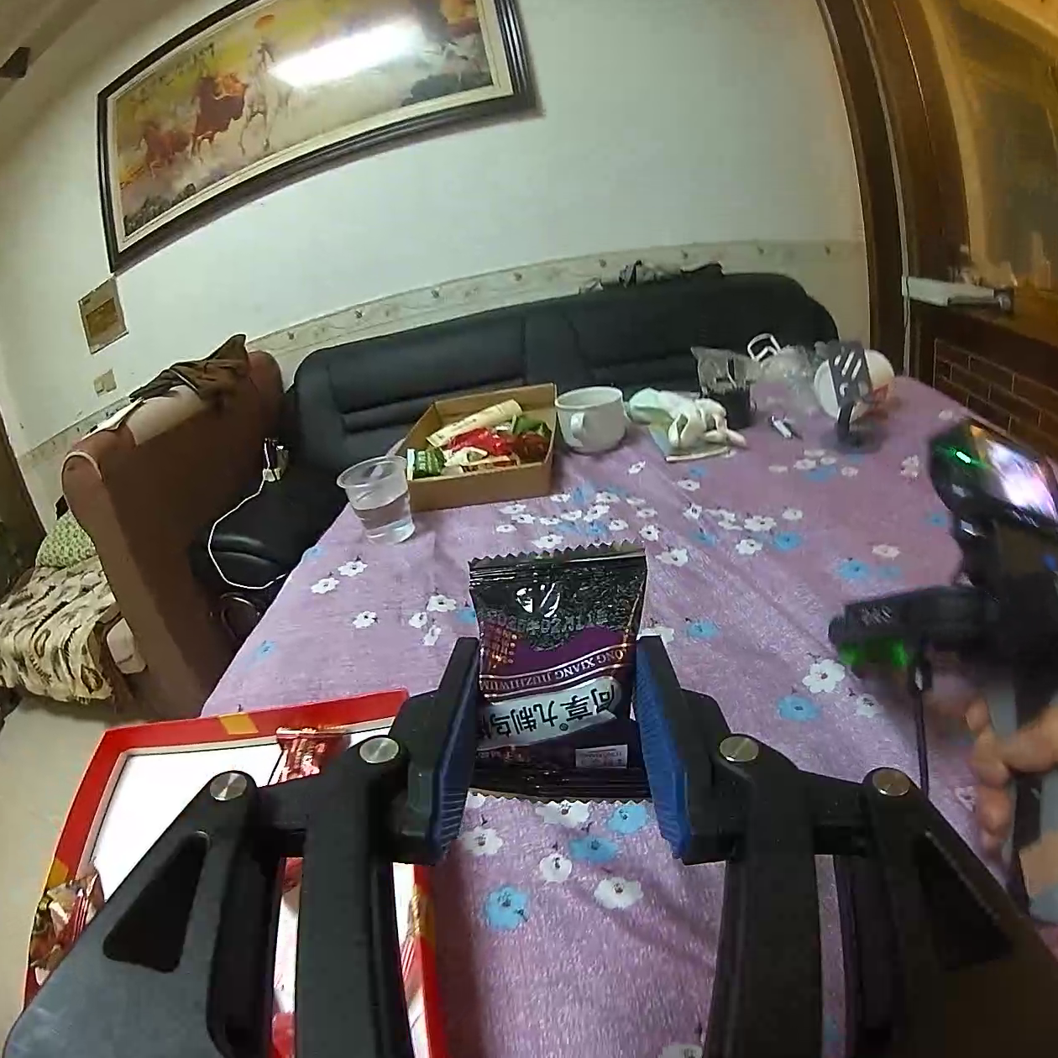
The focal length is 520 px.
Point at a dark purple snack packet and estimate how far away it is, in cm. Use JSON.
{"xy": [557, 616], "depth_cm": 11.3}
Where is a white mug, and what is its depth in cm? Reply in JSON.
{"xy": [589, 411], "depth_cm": 60.4}
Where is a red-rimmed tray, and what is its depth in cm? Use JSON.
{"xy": [160, 764], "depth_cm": 25.6}
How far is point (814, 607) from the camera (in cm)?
33.4
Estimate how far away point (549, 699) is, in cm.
10.5
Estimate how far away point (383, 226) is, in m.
1.547
